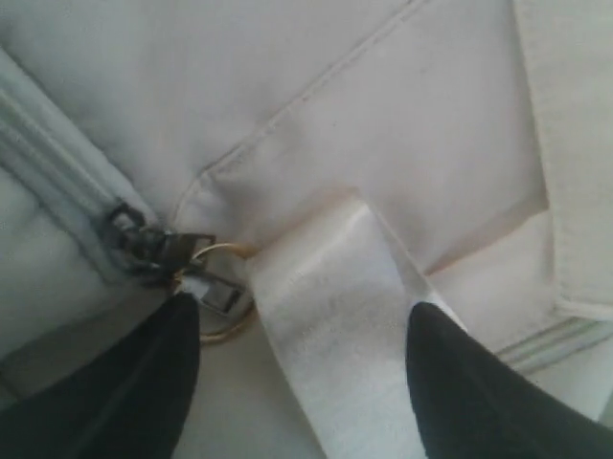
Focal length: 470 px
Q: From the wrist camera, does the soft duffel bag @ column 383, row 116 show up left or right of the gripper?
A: Right
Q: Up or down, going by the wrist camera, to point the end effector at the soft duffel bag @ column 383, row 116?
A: Up
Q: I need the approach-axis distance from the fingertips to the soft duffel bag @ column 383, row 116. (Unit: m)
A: 0.034 m
